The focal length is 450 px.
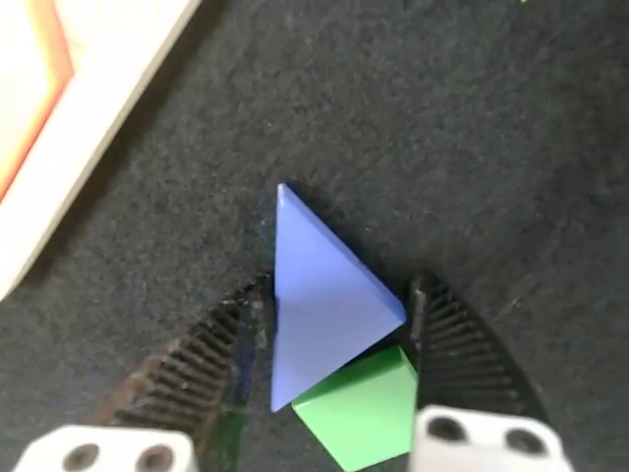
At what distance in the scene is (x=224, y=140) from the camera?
0.339 ft

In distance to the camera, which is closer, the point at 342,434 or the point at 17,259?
the point at 17,259

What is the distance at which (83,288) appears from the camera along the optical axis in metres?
0.123

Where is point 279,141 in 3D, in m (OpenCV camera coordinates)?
(-0.007, -0.020, 0.103)

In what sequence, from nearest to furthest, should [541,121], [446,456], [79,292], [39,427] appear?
1. [446,456]
2. [541,121]
3. [79,292]
4. [39,427]

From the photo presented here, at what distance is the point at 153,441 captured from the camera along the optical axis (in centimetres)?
7.4

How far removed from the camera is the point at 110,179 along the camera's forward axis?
10.8cm

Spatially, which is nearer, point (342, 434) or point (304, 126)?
point (304, 126)

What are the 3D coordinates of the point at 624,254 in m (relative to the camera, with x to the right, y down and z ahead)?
(0.081, 0.006, 0.115)

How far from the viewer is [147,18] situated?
0.280 ft

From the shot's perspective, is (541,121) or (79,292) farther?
(79,292)

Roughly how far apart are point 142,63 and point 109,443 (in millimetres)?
70

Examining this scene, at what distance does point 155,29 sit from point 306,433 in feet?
0.413

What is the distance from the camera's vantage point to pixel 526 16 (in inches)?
3.55

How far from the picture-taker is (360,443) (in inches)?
5.22

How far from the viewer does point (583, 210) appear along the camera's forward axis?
4.31 inches

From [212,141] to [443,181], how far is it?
0.182 feet

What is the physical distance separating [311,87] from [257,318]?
57mm

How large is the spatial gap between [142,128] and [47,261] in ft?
0.155

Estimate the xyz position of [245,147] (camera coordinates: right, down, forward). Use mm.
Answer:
(-15, -19, 104)

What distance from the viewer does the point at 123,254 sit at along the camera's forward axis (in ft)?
0.386

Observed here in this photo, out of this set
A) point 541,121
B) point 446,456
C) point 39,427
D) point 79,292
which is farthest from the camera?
point 39,427

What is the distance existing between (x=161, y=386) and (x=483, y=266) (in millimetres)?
83
